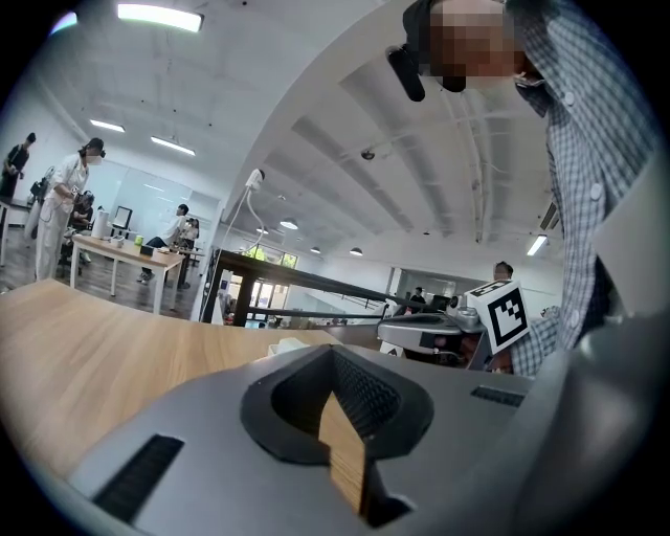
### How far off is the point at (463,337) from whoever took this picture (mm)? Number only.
146

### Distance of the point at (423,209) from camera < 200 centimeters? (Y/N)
N

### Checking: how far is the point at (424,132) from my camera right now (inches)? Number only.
73.2

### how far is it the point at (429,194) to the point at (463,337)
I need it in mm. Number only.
4302

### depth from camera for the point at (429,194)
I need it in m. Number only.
3.319

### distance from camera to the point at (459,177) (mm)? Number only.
2437

